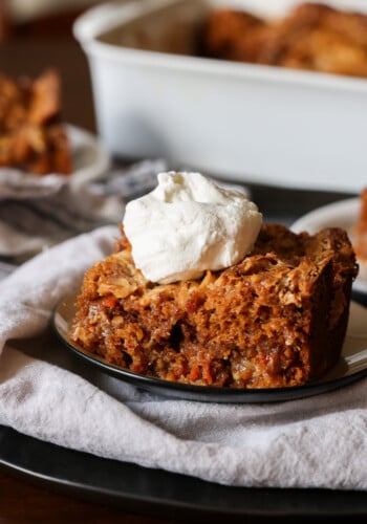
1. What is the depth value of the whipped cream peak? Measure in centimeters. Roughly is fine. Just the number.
50
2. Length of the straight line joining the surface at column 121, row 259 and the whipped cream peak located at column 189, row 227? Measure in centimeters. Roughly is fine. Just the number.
3
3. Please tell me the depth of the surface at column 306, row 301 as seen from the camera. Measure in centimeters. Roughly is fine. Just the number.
48
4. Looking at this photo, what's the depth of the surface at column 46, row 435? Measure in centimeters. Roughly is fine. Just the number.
47
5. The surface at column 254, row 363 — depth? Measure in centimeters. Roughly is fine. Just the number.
49
